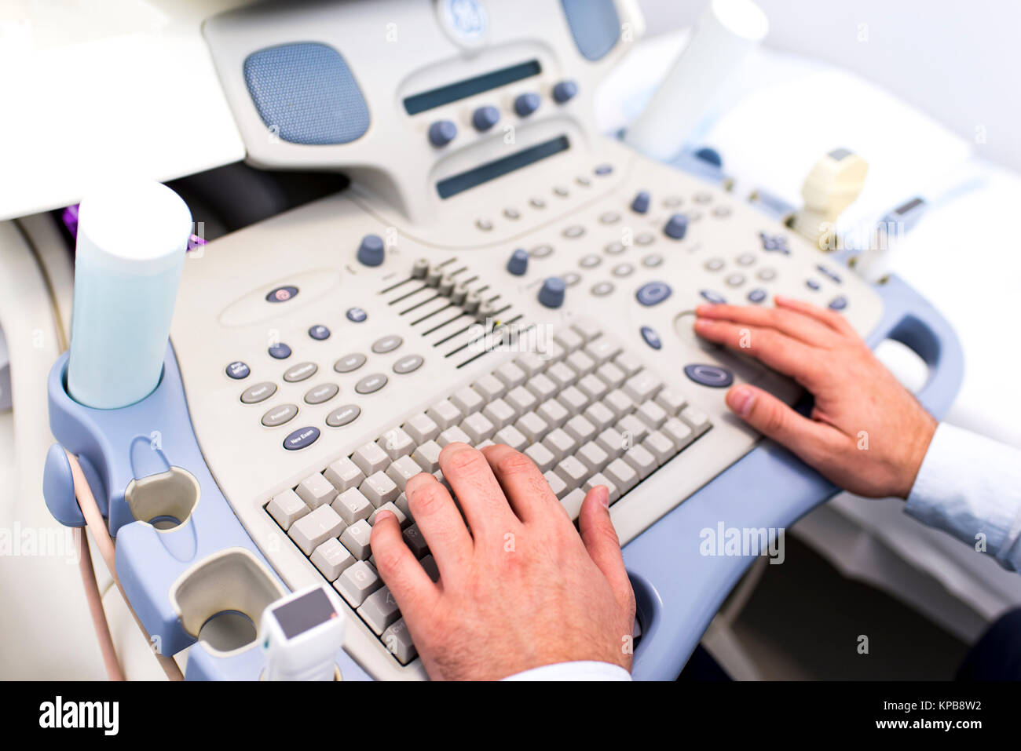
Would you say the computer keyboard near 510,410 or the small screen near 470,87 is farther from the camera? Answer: The small screen.
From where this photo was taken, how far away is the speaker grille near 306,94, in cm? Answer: 74 centimeters.
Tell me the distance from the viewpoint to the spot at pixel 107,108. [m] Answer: 0.66 meters.
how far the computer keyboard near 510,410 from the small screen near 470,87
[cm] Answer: 30 centimeters.
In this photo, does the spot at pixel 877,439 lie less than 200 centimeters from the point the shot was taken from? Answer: Yes.
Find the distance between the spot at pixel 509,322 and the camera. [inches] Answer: 29 inches.
